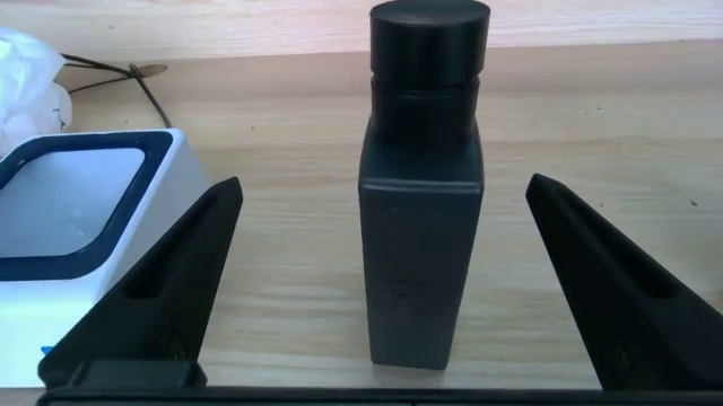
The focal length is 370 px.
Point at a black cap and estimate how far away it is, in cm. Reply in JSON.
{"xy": [428, 47], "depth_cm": 8.1}
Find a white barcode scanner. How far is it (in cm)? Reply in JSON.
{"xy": [78, 220], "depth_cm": 16.2}
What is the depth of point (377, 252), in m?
0.110
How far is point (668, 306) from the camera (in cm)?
7.2
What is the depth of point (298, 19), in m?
0.468
